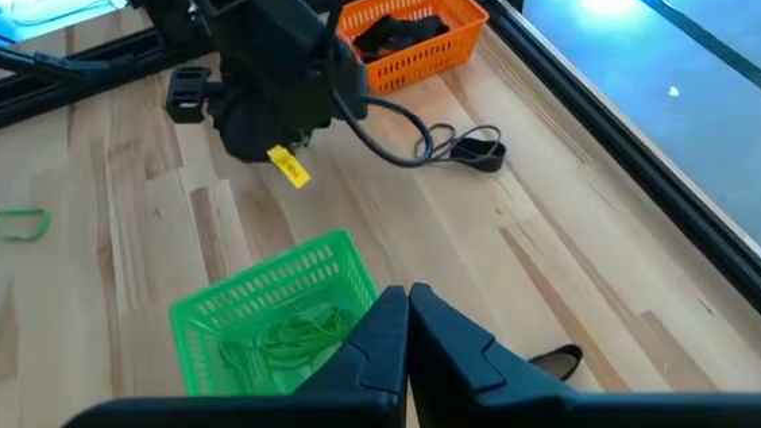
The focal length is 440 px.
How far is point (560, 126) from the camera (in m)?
0.45
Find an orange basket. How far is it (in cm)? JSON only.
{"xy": [385, 72], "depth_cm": 47.3}
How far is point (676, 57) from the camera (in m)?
1.64
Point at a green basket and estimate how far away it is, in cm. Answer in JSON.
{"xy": [313, 280], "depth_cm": 38.4}
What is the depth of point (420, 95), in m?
0.50
